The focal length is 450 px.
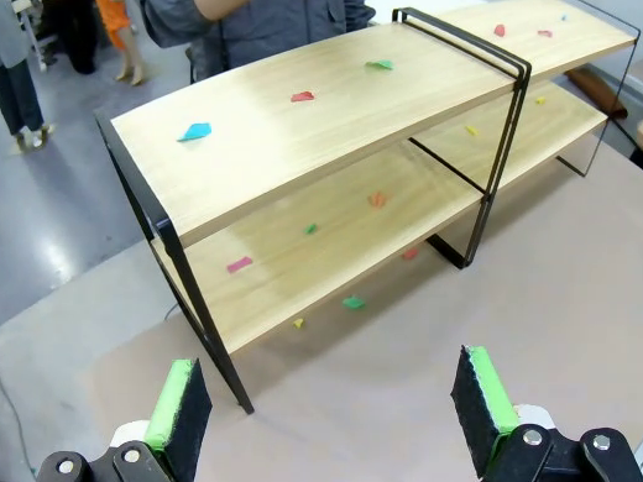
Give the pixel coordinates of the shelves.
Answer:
(307,134)

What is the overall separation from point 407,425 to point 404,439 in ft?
0.065

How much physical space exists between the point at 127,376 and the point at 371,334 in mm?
375

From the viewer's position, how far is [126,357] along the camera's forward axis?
639mm

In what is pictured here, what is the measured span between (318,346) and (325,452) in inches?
6.10

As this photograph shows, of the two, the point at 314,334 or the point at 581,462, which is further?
the point at 314,334

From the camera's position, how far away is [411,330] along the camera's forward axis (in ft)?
2.091

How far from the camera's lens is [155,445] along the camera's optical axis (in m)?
0.097

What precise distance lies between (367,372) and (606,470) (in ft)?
1.763

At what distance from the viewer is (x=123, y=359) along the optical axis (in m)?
0.637

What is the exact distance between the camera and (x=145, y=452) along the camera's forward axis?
0.090 metres

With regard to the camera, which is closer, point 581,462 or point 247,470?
point 581,462

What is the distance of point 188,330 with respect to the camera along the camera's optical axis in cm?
66.9

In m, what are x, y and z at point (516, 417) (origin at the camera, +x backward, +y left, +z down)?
(-0.097, -0.048, 0.043)

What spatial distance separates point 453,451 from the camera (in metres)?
0.508

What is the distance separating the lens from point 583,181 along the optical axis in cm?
87.1

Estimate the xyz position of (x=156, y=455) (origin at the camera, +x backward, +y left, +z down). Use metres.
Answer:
(-0.095, 0.041, 0.051)
